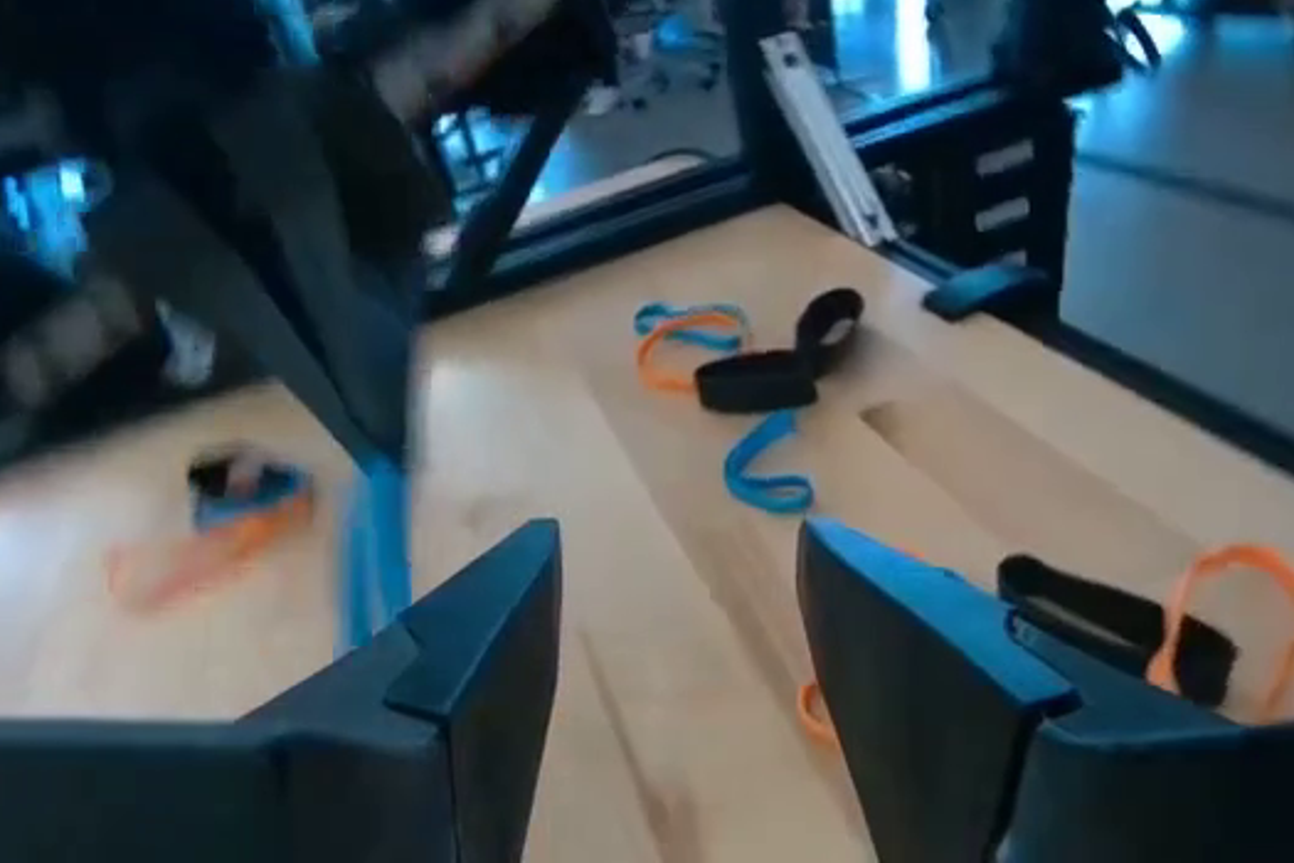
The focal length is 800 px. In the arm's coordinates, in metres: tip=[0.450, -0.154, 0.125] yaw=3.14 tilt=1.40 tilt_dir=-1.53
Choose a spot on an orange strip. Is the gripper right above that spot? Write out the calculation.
Orange strip: at (1241, 556)
Spot straight below the gripper: below the image
Offset right in the image ≈ 0.142 m
Offset up in the image ≈ 0.090 m
Image right, in the arm's axes = (cos(yaw), sin(yaw)) = (cos(3.14), sin(3.14)) = (-1.000, 0.002)
Image up, in the arm's axes = (-sin(yaw), cos(yaw)) = (-0.002, -1.000)
Move = offset right × image right + offset up × image up = 0.142 × (-1.000, 0.002) + 0.090 × (-0.002, -1.000) = (-0.142, -0.090) m
Target = tip + move = (0.450, -0.154) + (-0.142, -0.090) = (0.308, -0.244) m
Length of the move = √((-0.142)² + (-0.090)²) = 0.168 m
Lined up (within 0.02 m)? 0.168 ≥ 0.02, so no
